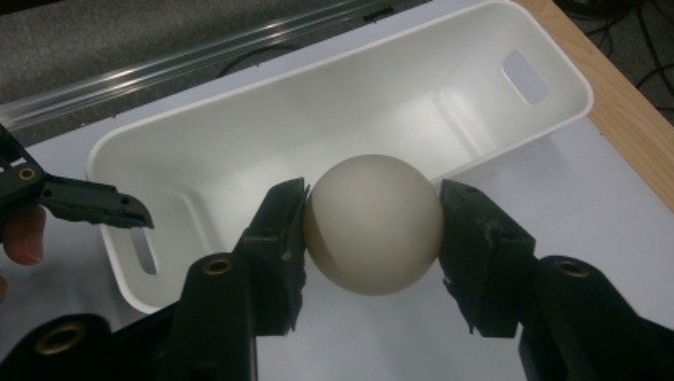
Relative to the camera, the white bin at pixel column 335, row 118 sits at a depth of 10.5 inches.
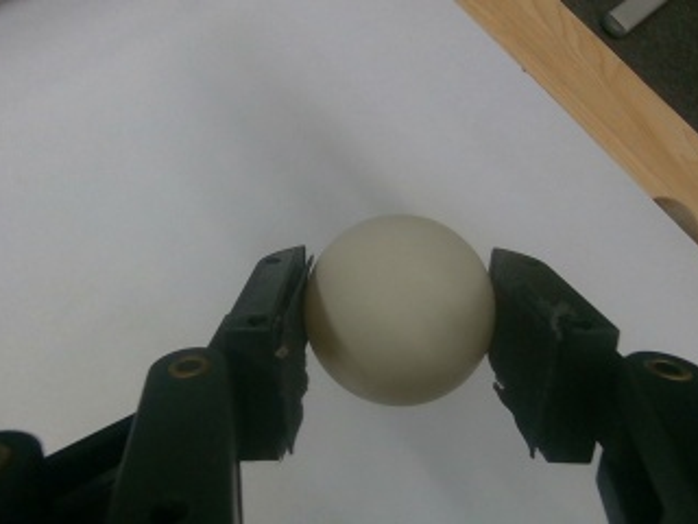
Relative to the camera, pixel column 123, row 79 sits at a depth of 10.7 inches.
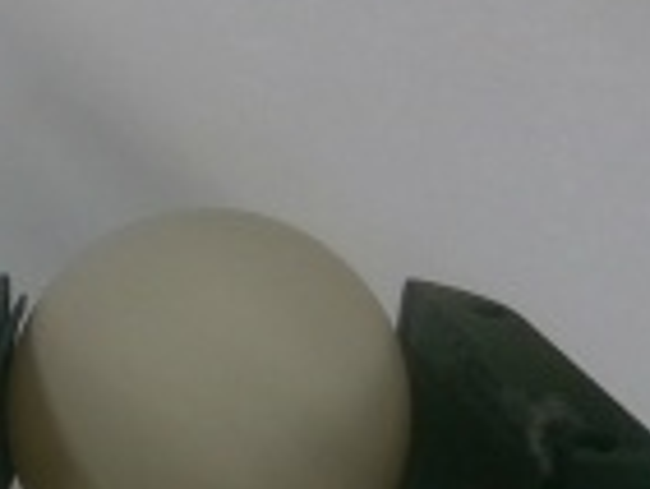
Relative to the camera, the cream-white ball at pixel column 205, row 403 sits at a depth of 3.3 inches.
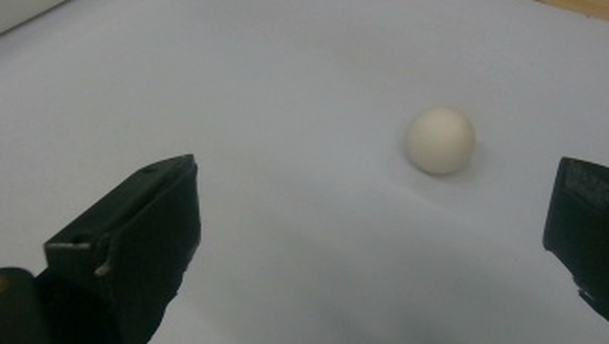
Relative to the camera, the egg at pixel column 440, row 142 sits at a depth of 8.7 inches.
